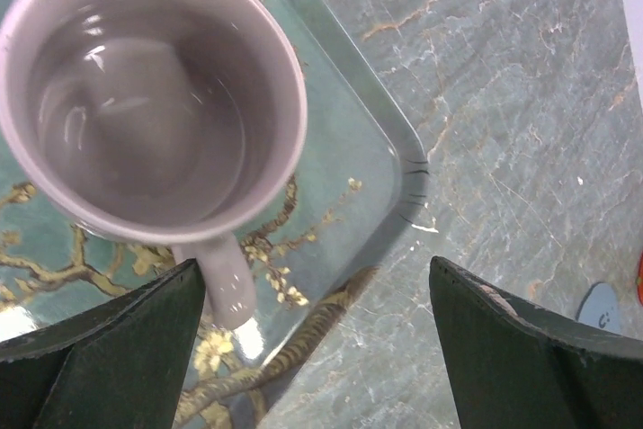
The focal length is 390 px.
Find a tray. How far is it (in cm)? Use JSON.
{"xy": [23, 270], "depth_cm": 17.1}
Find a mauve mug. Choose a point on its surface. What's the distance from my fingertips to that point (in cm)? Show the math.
Where the fingertips would meet: pixel (314, 265), depth ~ 14.9 cm
Mauve mug: pixel (147, 89), depth ~ 17.1 cm
Forward = object depth - fingertip depth = 17.1 - 14.9 = 2.2 cm
Right of the fingertips ~ -7.4 cm
Down from the fingertips ~ -7.5 cm
Distance = sqrt(forward**2 + right**2 + down**2) = sqrt(2.2**2 + (-7.4)**2 + (-7.5)**2) = 10.8 cm
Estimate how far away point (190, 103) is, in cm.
17.9
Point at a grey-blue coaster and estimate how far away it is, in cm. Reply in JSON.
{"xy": [598, 315], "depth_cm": 40.8}
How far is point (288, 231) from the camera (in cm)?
23.3
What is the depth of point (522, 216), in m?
0.346
